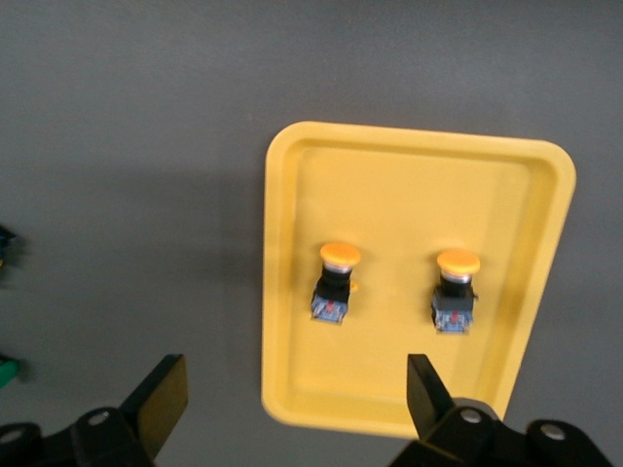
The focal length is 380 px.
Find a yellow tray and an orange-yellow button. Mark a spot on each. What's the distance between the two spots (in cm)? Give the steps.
Yellow tray: pixel (407, 195), depth ≈ 36.2 cm
Orange-yellow button: pixel (458, 262), depth ≈ 35.2 cm
Offset in the image plane ≈ 7.8 cm
Depth offset = 36.2 − 35.2 = 1.0 cm
Distance = √(offset in the image plane² + depth offset²) = √(7.8² + 1.0²) = 7.9 cm
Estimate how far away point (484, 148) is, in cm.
31.9
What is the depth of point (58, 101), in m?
0.362
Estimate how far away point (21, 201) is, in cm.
40.0
